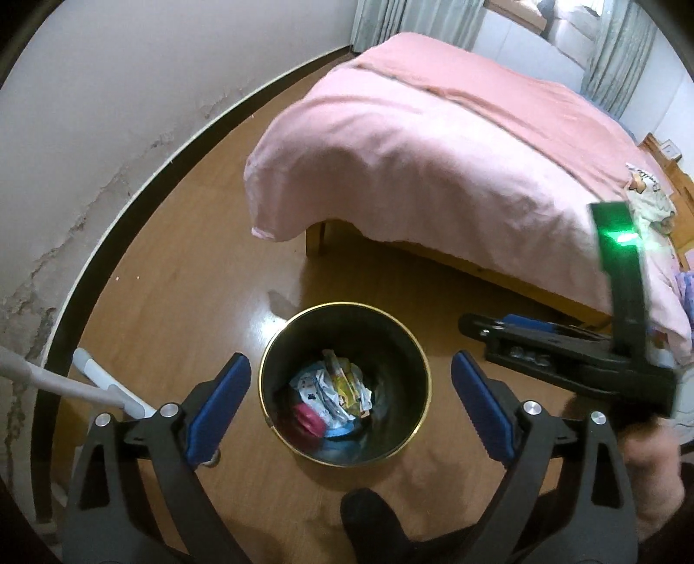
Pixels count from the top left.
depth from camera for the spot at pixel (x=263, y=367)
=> Roughly 32.2 cm from the viewpoint.
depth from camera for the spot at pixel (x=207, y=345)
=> Roughly 54.2 cm from the viewpoint.
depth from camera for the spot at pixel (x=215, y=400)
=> Roughly 8.2 cm from the viewpoint.
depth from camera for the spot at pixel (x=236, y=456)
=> Roughly 44.1 cm from the viewpoint.
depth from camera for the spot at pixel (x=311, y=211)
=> Roughly 40.7 cm from the viewpoint.
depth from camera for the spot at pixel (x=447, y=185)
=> Roughly 32.4 cm from the viewpoint.
